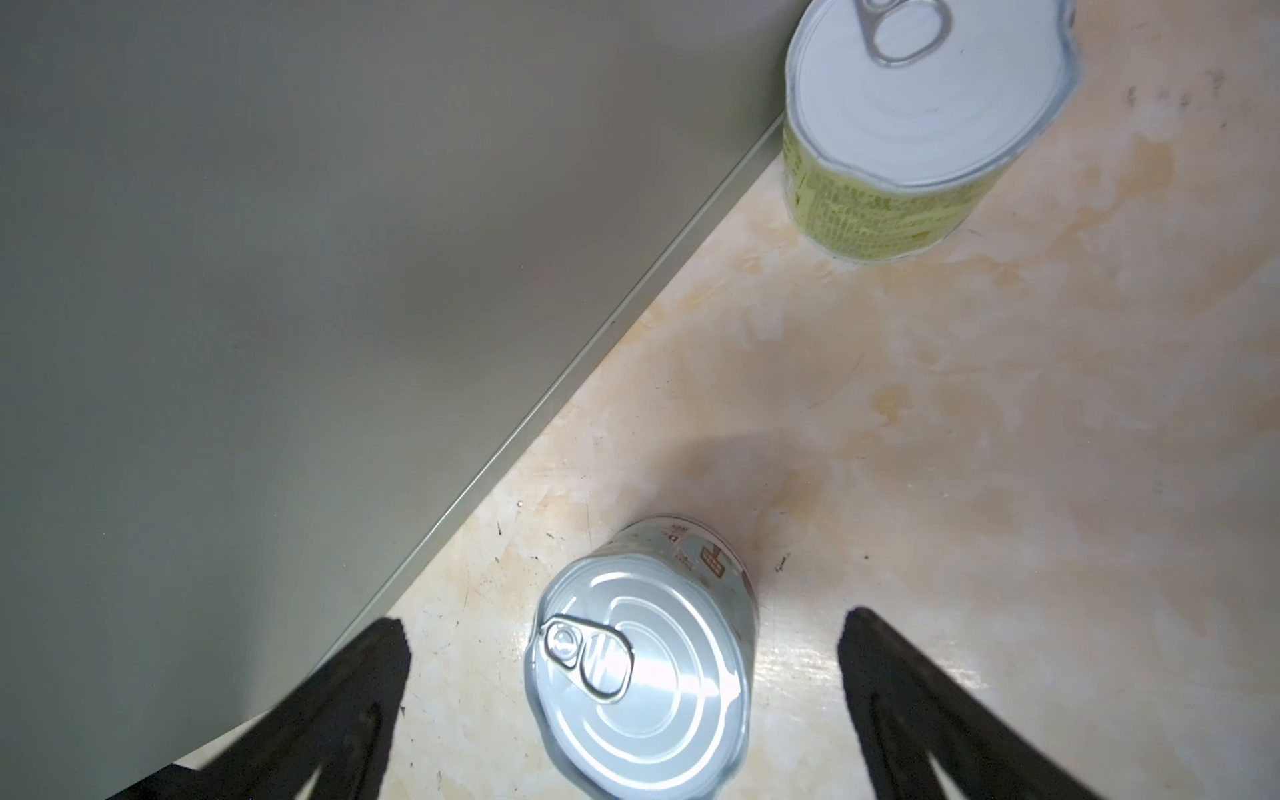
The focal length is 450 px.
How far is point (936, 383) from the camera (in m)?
0.172
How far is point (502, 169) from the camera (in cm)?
10.6
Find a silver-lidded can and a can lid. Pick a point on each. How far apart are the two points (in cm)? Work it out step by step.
Silver-lidded can: pixel (642, 643), depth: about 14.1 cm
Can lid: pixel (927, 87), depth: about 12.9 cm
Gap across the image: about 17.6 cm
Depth gap = 14.1 - 12.9 = 1.2 cm
Straight-line distance = sqrt(gap across the image^2 + depth gap^2) = sqrt(17.6^2 + 1.2^2) = 17.6 cm
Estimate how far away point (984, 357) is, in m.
0.168
